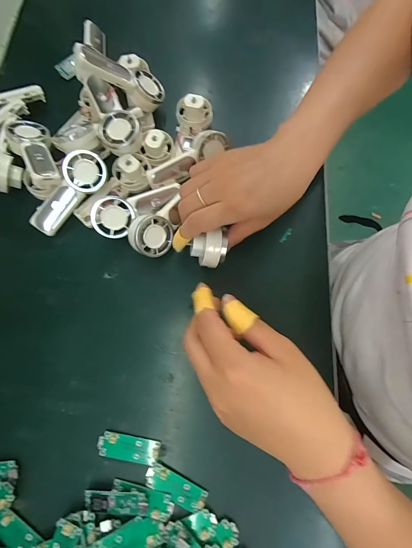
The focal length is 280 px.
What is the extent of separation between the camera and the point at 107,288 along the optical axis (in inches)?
11.09

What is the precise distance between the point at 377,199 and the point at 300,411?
38.0cm

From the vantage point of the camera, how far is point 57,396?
247 mm

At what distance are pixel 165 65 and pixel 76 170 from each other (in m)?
0.643

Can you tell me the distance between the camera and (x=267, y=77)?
2.361ft

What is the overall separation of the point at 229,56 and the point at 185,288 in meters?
0.679

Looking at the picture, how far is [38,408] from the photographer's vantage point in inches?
9.60

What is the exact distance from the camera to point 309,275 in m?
0.371

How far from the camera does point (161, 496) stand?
22.6cm

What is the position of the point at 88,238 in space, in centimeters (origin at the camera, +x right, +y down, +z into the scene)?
(-12.2, -3.8, 29.0)

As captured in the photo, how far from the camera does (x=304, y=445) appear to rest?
164 millimetres

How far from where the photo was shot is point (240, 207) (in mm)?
228

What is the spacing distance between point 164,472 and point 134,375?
0.269 feet

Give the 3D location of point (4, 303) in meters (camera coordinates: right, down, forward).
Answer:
(-0.195, 0.028, 0.268)

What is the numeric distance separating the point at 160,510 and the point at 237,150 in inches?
12.09

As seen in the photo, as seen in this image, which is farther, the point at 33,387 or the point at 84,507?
the point at 33,387

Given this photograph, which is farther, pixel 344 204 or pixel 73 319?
pixel 344 204

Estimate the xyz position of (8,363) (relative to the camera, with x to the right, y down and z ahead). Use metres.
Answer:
(-0.182, 0.083, 0.256)

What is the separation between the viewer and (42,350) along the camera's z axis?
0.256m

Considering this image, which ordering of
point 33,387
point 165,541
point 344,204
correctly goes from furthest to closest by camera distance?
point 344,204
point 33,387
point 165,541

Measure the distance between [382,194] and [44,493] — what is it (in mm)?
526

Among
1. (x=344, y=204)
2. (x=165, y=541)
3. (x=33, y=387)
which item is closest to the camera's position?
(x=165, y=541)
